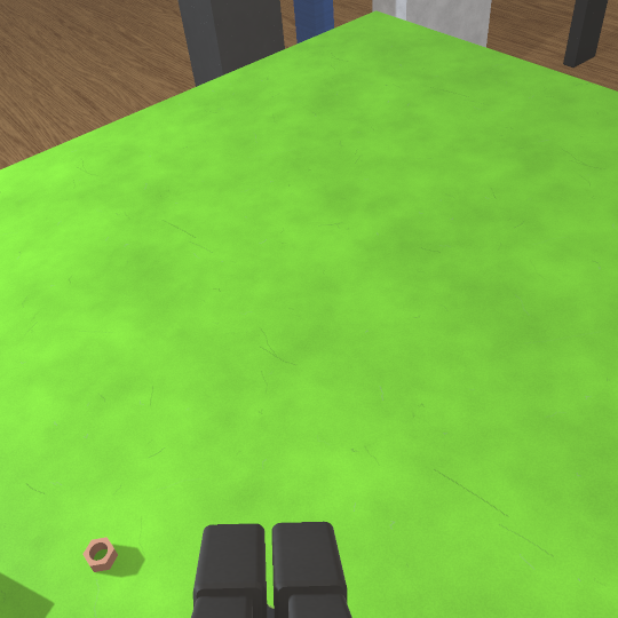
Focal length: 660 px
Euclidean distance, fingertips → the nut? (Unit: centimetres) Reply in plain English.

Around 22.5 cm, I'd say.

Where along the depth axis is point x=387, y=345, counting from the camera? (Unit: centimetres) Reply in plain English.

37.9 cm, roughly.

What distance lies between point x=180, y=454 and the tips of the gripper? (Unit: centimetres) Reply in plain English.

About 25.0 cm from point x=180, y=454.

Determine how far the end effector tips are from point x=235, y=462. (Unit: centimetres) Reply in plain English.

24.0 cm.

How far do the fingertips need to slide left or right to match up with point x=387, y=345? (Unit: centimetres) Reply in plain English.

For point x=387, y=345: 7.3 cm right.

